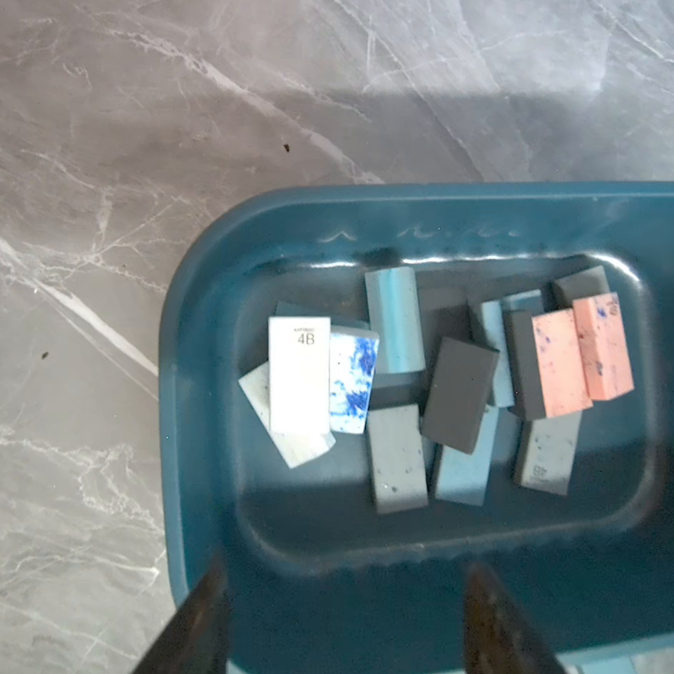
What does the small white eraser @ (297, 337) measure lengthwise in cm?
4.4 centimeters

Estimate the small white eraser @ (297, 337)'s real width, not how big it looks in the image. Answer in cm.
2.4 centimeters

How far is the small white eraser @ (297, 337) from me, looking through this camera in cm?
19.1 centimeters

